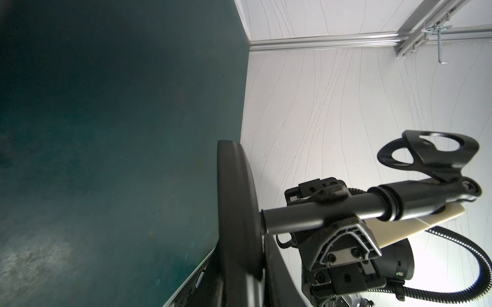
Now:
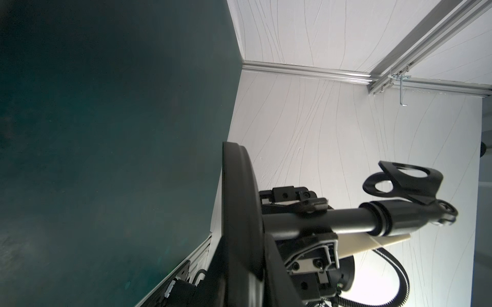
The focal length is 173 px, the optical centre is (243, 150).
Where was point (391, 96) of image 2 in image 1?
[426, 54]
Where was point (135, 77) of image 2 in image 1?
[135, 74]
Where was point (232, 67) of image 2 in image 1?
[238, 51]
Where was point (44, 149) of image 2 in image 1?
[51, 163]
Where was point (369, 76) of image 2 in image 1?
[396, 35]
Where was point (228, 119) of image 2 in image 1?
[240, 107]
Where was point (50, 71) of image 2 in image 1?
[41, 80]
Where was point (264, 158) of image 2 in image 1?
[281, 143]
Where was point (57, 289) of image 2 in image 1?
[89, 294]
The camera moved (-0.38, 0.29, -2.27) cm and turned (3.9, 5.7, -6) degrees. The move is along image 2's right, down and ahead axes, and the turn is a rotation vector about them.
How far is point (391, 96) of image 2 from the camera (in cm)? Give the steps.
Match in image 1: (426, 54)
Lens distortion: small, but non-square pixels can throw off triangulation
Depth ≈ 71.9 cm
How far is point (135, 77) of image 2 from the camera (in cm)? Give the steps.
Match in image 1: (135, 74)
Lens distortion: small, but non-square pixels can throw off triangulation
Depth ≈ 23.6 cm
